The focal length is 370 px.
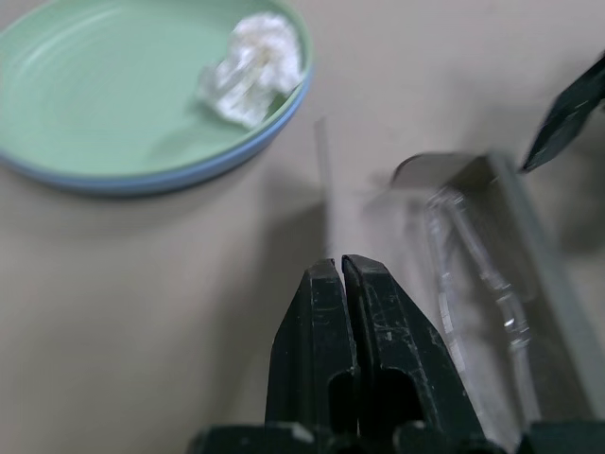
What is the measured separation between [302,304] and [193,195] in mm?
141

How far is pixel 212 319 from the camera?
0.538 feet

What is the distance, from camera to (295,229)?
0.617 ft

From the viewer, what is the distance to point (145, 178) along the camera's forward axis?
0.575 feet

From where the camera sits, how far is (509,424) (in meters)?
0.124

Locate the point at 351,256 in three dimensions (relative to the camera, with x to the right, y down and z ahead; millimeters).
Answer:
(12, 6, 93)

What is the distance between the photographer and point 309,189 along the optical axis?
0.657 ft

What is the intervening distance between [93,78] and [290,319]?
245 mm

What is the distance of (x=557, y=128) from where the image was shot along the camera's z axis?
6.65 inches

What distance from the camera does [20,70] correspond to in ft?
0.729

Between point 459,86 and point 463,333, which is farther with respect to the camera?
point 459,86

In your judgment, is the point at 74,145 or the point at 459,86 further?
the point at 459,86

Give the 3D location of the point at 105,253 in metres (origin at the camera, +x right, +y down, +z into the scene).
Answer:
(-0.095, 0.011, 0.179)

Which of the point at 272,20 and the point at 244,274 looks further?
the point at 272,20

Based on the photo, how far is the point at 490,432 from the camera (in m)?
0.123

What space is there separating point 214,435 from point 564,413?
4.73 inches
